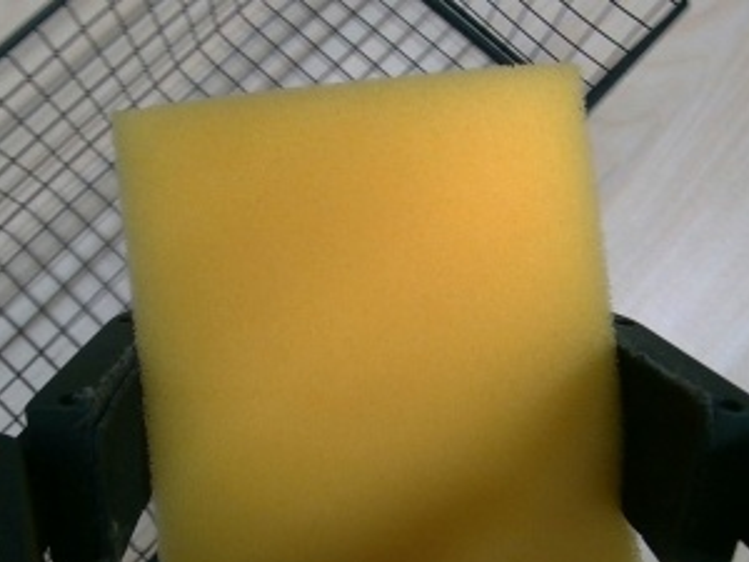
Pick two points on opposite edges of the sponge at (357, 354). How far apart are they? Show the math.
Real span ≈ 6.4 cm
Edges: (146, 377), (610, 327)
Apparent span = √((610 - 146)² + (377 - 327)²) = 467 px
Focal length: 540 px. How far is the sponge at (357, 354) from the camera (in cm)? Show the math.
Distance = focal length × real span / apparent span = 540 × 6.4 / 467 = 7.4 cm
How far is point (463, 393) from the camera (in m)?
0.070
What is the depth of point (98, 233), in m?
0.234
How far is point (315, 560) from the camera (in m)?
0.072
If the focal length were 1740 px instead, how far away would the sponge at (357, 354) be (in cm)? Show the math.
Distance = focal length × real span / apparent span = 1740 × 6.4 / 467 = 23.8 cm
